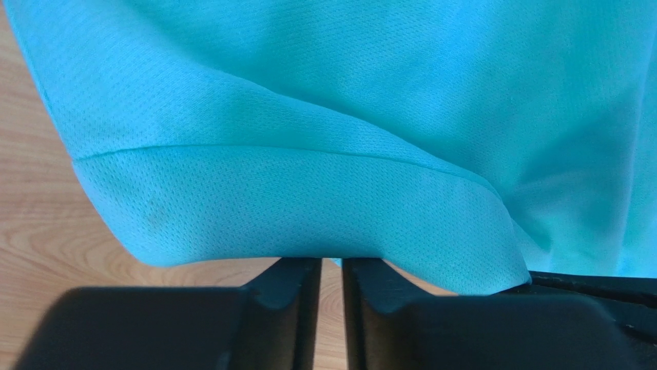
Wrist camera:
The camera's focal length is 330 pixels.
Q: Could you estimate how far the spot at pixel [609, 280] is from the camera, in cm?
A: about 11.8 cm
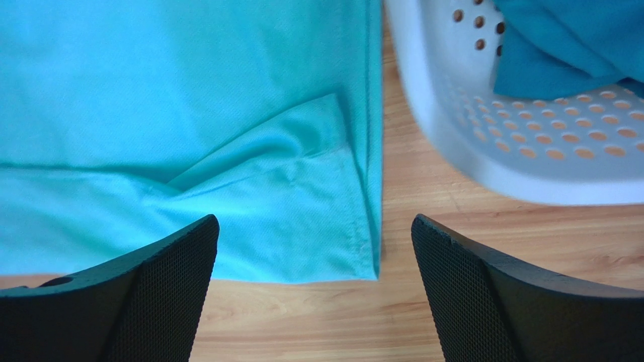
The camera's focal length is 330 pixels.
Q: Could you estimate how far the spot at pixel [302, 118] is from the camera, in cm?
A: about 21.8 cm
